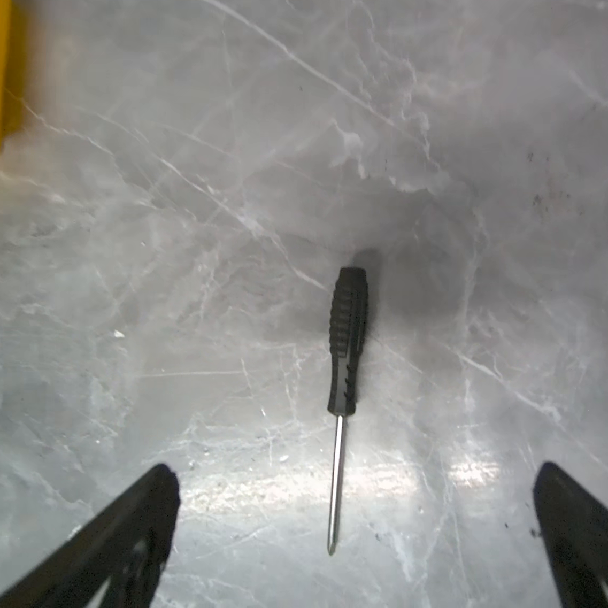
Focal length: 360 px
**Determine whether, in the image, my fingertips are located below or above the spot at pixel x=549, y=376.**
Below.

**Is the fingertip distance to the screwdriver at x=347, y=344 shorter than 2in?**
Nope.

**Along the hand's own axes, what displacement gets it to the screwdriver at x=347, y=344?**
Right by 0.1in; down by 1.0in; forward by 3.5in.

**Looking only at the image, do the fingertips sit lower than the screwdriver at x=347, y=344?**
Yep.

